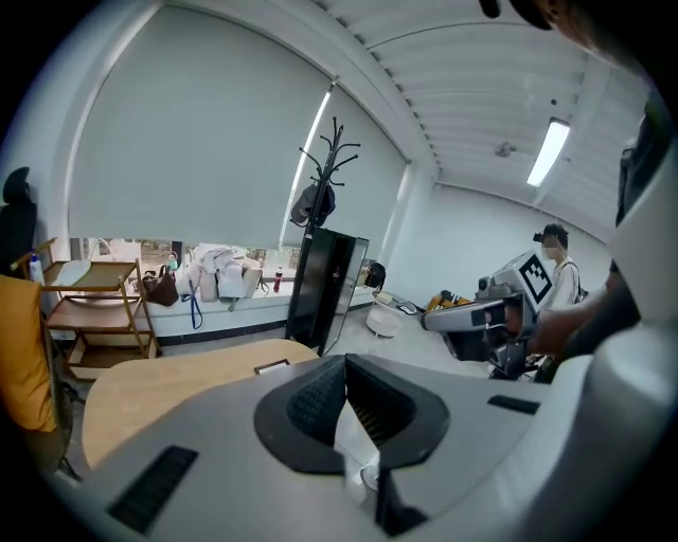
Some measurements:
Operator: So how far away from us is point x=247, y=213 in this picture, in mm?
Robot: 1094 mm
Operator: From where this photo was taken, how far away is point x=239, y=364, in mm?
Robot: 546 mm
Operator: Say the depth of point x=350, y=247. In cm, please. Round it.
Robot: 102 cm
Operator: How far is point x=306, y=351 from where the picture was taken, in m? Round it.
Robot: 0.76 m
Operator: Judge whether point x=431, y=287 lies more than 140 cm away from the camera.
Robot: Yep
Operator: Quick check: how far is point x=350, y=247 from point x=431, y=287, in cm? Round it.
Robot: 257 cm
